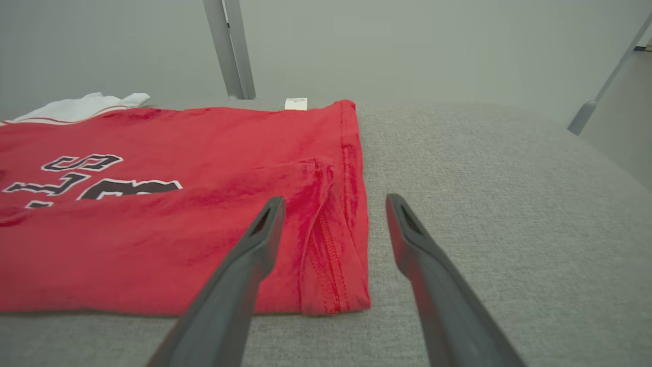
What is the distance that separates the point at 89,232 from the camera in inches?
6.06

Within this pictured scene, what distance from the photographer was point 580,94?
678 millimetres

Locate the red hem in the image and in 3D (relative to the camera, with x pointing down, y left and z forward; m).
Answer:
(328, 285), at (0.054, -0.001, 0.131)

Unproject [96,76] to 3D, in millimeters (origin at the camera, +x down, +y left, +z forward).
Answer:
(-272, 592, 620)

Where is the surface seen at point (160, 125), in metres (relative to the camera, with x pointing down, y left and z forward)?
(-0.062, 0.181, 0.270)

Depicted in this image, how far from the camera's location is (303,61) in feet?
1.980

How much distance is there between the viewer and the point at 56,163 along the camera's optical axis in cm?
22.2

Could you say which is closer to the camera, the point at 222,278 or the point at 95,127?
the point at 222,278

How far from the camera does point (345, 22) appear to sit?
55.0 cm

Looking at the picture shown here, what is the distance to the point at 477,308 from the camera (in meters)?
0.061

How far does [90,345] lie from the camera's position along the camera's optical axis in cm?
12.0

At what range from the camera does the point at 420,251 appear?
79 millimetres

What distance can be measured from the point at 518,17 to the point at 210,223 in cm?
75.7

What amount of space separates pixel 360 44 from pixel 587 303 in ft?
1.938

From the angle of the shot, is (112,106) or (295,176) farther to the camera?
(112,106)

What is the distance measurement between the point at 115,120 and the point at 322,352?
12.54 inches

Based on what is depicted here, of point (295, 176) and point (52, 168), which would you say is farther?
point (52, 168)

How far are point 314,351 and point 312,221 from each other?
0.066 meters
